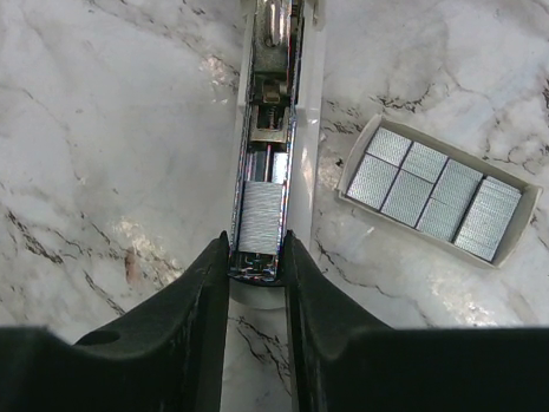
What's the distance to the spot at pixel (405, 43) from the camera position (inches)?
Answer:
Somewhere near 6.6 in.
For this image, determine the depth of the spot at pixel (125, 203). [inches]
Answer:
The depth is 6.8 in.
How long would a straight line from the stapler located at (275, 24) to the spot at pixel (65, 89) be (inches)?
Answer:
About 3.9 in apart.
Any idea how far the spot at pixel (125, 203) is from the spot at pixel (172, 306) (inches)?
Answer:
They're about 3.6 in apart.
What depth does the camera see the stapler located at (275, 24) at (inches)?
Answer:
The camera is 5.2 in from the stapler located at (275, 24).
